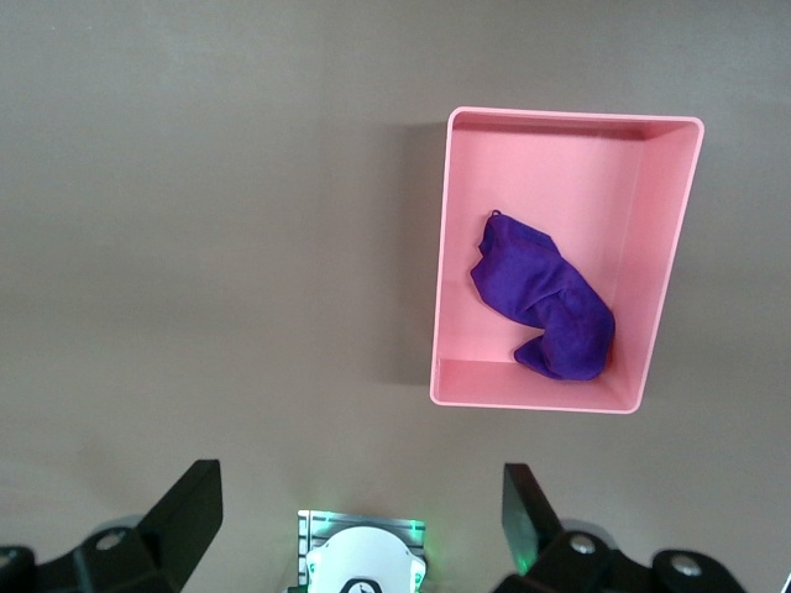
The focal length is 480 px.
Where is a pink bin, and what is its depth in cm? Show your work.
Pixel: (600, 182)
Edge pixels: (440, 252), (670, 268)
Size in the image = √((670 − 440)² + (268 − 252)²) = 231 px
Real size ≈ 25.2 cm
Distance = focal length × real size ÷ size in the image = 480 × 25.2 ÷ 231 = 52.4 cm
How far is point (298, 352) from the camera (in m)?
0.648
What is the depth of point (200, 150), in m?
0.563
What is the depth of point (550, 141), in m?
0.545
